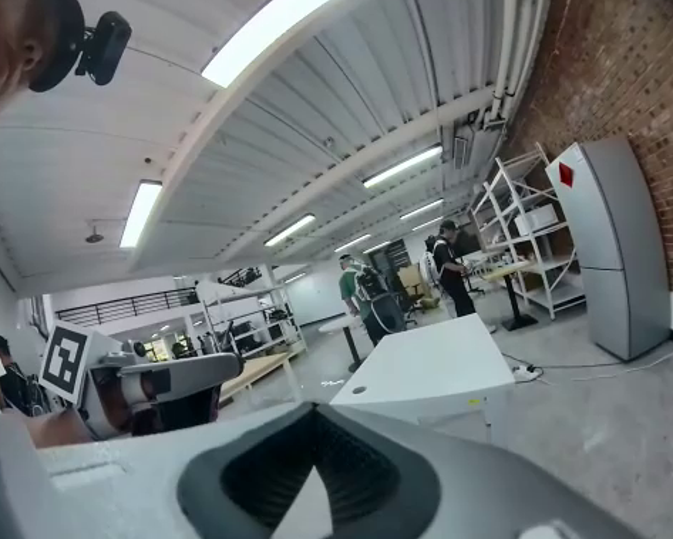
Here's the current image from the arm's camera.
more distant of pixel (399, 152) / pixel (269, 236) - pixel (269, 236)
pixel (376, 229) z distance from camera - 5.46 metres
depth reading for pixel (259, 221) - 3.66 metres
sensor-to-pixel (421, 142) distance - 3.05 metres
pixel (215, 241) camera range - 3.61 metres
